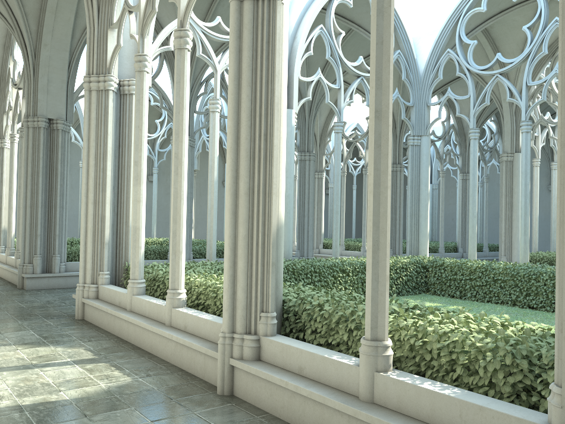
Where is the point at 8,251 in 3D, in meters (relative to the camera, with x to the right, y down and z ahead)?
(-7.74, 1.11, 14.79)

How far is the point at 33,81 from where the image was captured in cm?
1244

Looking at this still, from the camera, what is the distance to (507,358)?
136 inches

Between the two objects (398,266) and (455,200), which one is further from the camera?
(455,200)

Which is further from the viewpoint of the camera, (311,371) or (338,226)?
(338,226)

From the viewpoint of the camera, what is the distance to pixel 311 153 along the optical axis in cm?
1754

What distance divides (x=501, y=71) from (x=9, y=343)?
37.0 feet

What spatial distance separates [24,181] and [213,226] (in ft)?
17.6

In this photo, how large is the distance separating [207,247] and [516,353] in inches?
290

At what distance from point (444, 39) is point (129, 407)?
39.6ft

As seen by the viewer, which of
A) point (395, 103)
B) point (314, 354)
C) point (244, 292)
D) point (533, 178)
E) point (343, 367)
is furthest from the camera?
point (395, 103)

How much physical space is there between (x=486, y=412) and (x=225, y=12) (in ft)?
43.2

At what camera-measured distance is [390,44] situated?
3.93 metres

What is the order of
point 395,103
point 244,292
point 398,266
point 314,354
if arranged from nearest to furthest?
point 314,354, point 244,292, point 398,266, point 395,103

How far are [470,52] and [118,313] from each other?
406 inches

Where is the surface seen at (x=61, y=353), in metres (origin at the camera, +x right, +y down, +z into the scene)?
(-2.71, 1.74, 6.43)

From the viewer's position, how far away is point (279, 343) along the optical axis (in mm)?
4745

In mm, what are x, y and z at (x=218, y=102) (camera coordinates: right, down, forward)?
(-1245, -2130, 10263)

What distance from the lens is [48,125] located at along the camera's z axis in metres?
12.6

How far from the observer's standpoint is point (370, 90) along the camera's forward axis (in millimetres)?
3972

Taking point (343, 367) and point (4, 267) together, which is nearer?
point (343, 367)

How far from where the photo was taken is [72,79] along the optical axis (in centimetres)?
1308

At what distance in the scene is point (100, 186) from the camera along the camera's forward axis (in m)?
8.70
